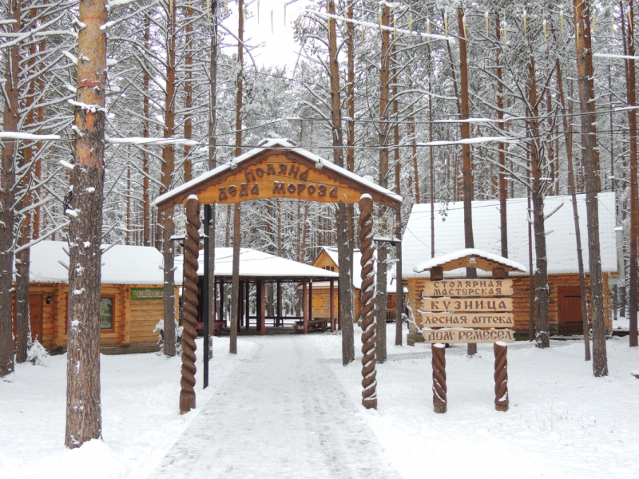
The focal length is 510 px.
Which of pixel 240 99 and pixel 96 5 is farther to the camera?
pixel 240 99

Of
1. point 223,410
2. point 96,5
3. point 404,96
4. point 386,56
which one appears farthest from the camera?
point 404,96

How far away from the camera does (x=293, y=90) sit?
32.1m

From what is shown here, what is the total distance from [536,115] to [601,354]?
26.3ft

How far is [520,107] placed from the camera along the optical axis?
22188mm

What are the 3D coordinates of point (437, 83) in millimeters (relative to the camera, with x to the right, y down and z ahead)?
(3875, -5136, 16891)

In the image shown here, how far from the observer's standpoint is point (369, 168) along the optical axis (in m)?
27.7

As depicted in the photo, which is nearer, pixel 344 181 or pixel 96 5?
pixel 96 5

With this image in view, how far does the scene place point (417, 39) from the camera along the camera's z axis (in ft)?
54.9

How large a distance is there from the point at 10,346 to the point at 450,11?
47.8ft

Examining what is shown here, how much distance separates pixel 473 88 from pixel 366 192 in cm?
914

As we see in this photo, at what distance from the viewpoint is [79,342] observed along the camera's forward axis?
6758 millimetres

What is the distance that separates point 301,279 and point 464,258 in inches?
744

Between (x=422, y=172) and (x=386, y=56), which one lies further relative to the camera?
(x=422, y=172)

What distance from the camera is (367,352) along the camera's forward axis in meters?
9.84

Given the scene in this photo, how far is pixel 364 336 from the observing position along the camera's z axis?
10.0 metres

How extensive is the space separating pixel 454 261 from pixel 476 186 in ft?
92.3

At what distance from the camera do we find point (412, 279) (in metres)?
24.4

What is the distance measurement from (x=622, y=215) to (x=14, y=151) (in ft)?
135

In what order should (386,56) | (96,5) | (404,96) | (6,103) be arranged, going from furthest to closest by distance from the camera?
(404,96), (386,56), (6,103), (96,5)

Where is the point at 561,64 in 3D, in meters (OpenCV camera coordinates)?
(8.34, -6.05, 17.72)

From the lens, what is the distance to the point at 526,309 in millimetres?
23109

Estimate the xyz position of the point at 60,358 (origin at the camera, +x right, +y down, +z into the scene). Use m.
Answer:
(-8.29, 3.82, 16.42)
